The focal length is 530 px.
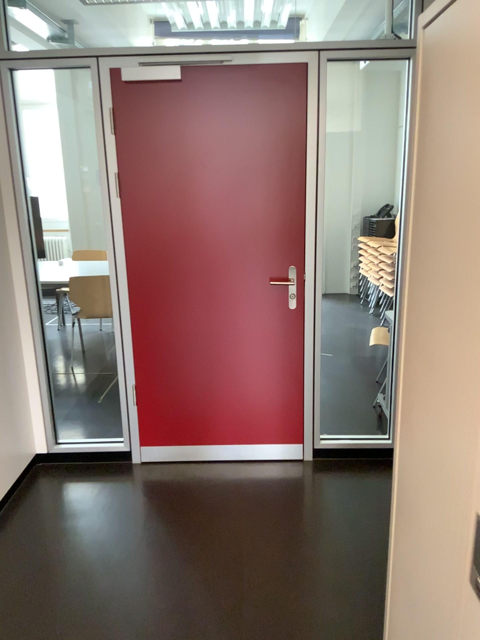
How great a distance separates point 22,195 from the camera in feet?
8.95

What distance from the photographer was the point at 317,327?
2.80 metres

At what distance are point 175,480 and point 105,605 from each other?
90 centimetres

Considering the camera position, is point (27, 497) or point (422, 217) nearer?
point (422, 217)

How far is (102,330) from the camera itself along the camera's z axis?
4.52 meters

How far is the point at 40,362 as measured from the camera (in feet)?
9.64

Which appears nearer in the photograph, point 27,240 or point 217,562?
point 217,562

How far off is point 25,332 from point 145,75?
1.46 metres

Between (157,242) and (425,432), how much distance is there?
194 centimetres

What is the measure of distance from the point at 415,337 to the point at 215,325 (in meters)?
1.76

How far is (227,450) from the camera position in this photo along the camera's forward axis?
9.81ft

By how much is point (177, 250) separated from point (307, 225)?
0.68m

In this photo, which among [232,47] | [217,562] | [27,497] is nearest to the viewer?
[217,562]

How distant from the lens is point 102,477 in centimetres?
291

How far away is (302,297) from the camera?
2760 mm

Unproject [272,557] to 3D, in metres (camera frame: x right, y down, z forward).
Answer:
(0.14, 1.05, 2.27)

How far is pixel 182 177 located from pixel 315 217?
0.69m

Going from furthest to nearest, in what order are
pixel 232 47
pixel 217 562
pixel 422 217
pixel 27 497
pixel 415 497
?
pixel 27 497 → pixel 232 47 → pixel 217 562 → pixel 415 497 → pixel 422 217

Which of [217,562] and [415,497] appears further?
[217,562]

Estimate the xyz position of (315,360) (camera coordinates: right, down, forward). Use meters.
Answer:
(0.40, 0.25, 2.81)

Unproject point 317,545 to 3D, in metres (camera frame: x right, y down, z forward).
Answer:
(0.35, 1.02, 2.34)

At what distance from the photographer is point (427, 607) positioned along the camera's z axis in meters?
1.08

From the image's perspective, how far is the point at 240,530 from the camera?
2461 mm
